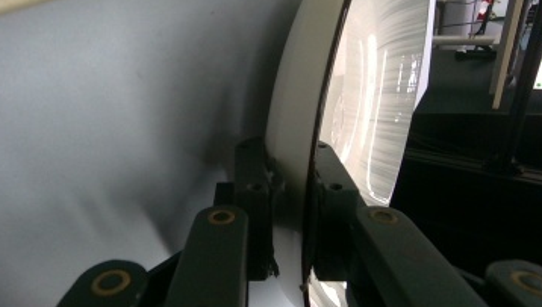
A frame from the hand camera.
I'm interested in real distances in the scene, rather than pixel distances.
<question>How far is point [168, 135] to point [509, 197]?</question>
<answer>140.4 cm</answer>
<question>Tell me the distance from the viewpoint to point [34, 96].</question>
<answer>6.4 cm</answer>
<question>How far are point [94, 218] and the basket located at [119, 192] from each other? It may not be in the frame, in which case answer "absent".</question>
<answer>absent</answer>
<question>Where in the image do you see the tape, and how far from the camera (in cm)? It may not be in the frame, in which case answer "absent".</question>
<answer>absent</answer>
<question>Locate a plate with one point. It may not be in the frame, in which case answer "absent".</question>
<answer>[371, 102]</answer>
